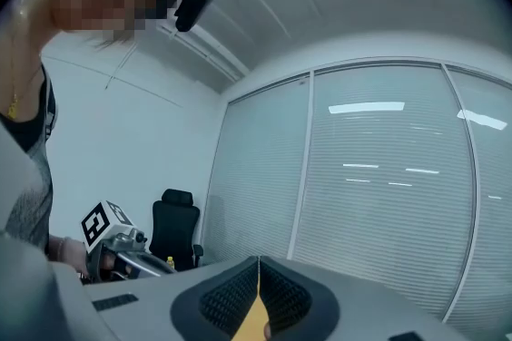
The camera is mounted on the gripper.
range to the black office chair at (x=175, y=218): 53.8 in
